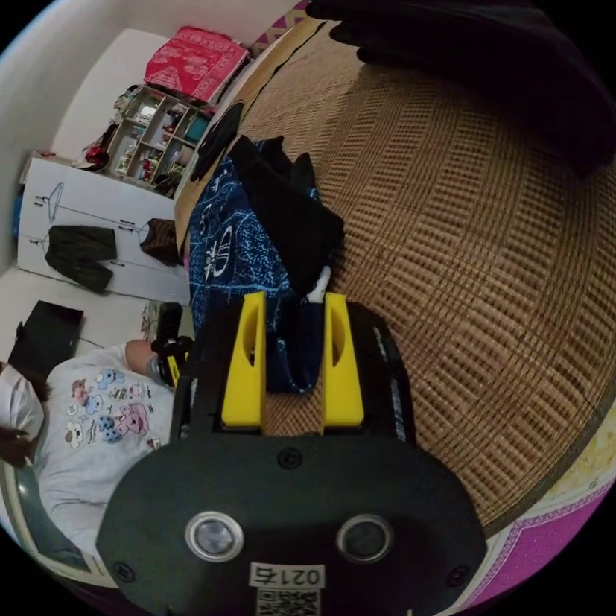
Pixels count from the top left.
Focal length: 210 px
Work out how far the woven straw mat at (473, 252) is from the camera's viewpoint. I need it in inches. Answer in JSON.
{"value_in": 4.6}
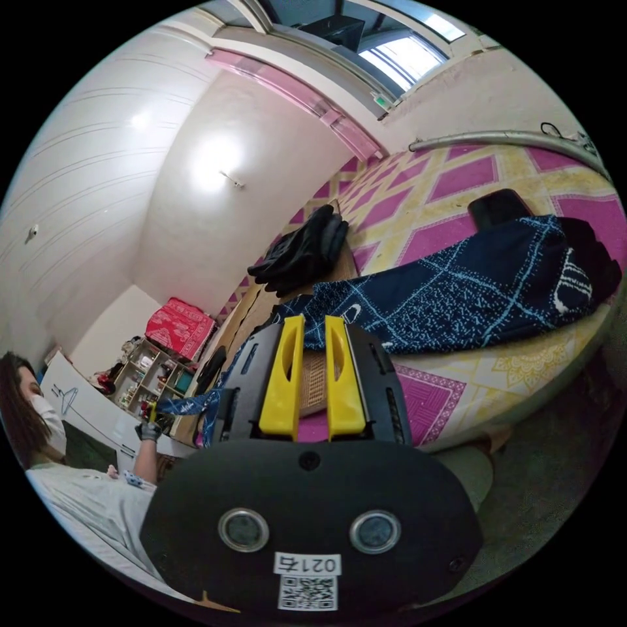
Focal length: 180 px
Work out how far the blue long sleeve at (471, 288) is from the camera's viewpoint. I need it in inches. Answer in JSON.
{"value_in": 6.6}
